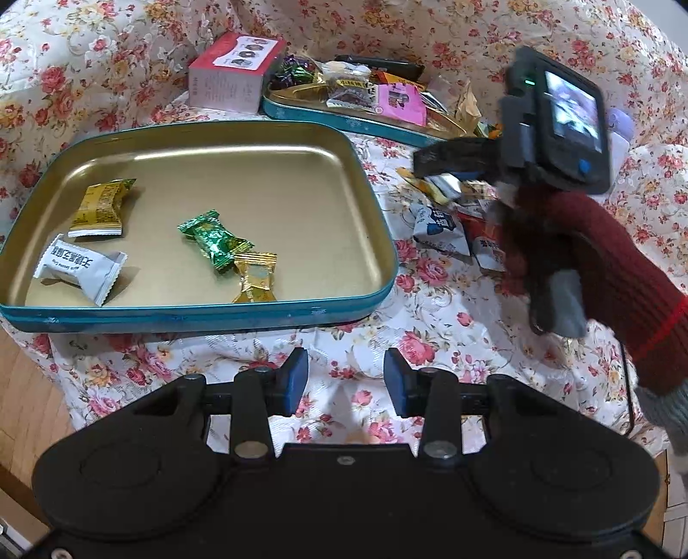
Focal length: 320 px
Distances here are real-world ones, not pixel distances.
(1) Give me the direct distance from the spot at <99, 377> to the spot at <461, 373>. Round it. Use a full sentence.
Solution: The Euclidean distance from the spot at <99, 377> to the spot at <461, 373> measures 0.28 metres.
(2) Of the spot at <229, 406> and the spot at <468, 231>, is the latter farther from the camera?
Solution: Yes.
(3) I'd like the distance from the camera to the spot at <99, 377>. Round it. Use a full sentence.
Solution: Seen from the camera, the spot at <99, 377> lies at a depth of 0.19 metres.
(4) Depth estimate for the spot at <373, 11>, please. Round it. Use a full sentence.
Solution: The camera sees the spot at <373, 11> at a depth of 0.35 metres.
